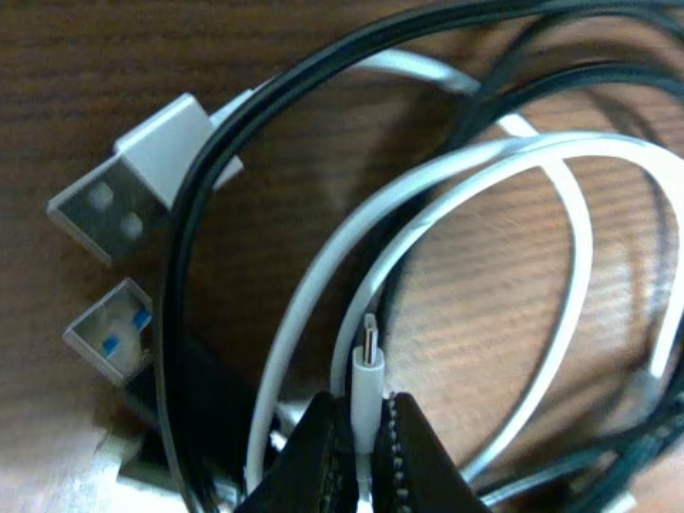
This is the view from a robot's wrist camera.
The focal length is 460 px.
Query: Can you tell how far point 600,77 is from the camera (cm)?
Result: 9.5 centimeters
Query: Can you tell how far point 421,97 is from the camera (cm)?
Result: 8.7 centimeters
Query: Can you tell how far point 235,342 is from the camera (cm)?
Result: 9.1 centimeters
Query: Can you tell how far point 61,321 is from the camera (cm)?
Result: 8.0 centimeters
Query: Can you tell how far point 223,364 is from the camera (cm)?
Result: 9.0 centimeters
